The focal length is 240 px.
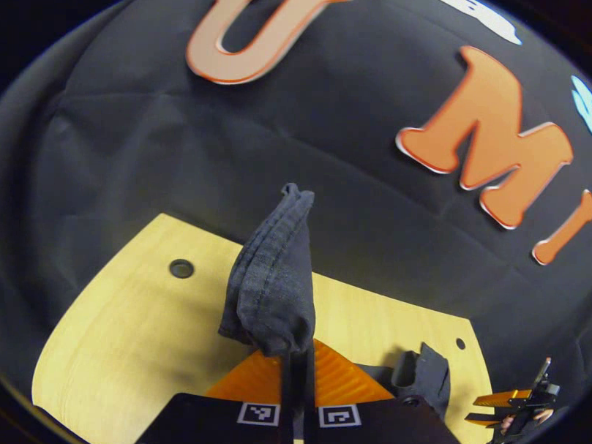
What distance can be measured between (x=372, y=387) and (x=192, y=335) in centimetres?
38.1

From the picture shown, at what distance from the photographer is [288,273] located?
5.47 inches

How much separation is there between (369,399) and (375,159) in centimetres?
41.0

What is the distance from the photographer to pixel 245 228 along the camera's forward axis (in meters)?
0.562

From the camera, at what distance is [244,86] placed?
331mm

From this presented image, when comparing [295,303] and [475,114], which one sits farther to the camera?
[475,114]

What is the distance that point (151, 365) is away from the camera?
0.260 m

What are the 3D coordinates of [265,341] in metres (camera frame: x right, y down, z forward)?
(-0.018, 0.078, 0.118)

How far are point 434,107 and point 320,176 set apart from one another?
26.4 centimetres

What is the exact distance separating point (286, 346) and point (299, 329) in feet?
0.048

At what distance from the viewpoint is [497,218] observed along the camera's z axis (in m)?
0.412

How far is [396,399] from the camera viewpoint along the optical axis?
0.196 ft

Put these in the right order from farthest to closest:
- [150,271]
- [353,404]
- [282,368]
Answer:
[150,271]
[282,368]
[353,404]

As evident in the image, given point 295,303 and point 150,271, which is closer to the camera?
point 295,303

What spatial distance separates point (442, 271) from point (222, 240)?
2.035 feet

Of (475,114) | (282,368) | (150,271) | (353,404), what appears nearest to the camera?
(353,404)

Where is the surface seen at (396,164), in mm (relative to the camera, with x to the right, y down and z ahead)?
(186, -124, 396)

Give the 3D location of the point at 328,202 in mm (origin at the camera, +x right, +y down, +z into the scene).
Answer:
(66, -47, 479)

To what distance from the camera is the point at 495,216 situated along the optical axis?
1.349ft

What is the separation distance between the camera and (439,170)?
380 mm

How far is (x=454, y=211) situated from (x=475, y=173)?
0.113 m

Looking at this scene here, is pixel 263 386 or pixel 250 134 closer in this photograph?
pixel 263 386

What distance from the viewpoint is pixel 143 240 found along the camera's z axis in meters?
0.464
